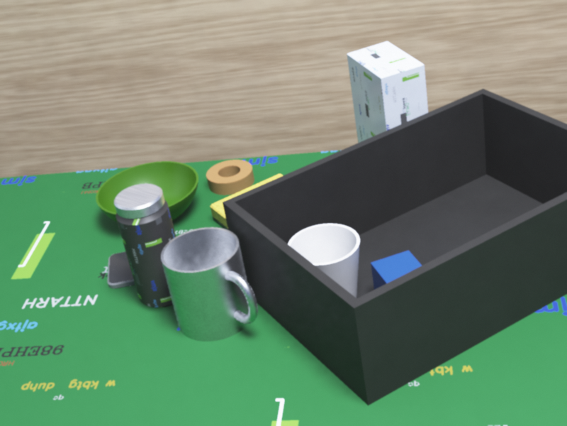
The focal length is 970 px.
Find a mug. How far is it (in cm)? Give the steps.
Position in the image: (211, 290)
Opposite edges: (195, 230), (224, 338)
Apparent size = √((224 − 195)² + (338 − 230)²) = 112 px
Actual size ≈ 12.6 cm
Depth = focal length × actual size ÷ apparent size = 970 × 12.6 ÷ 112 = 109.1 cm
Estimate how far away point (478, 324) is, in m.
0.988
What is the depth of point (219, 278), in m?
1.034
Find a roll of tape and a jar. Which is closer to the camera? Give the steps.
Roll of tape: pixel (229, 177), depth ≈ 134.4 cm
Jar: pixel (146, 240), depth ≈ 108.3 cm
Compare the depths: 108.3 < 134.4
Closer to the camera: jar
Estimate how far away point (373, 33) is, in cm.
166.2
